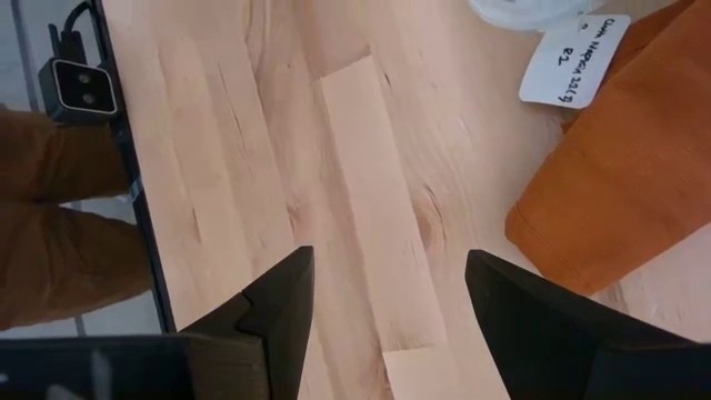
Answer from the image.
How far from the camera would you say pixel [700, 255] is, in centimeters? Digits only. 16.9
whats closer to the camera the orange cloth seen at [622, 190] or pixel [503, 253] orange cloth seen at [622, 190]
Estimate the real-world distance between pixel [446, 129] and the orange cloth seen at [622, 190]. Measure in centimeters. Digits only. 9.5
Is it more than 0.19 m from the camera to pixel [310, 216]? yes
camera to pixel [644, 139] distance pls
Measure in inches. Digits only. 5.7
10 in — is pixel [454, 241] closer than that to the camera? yes
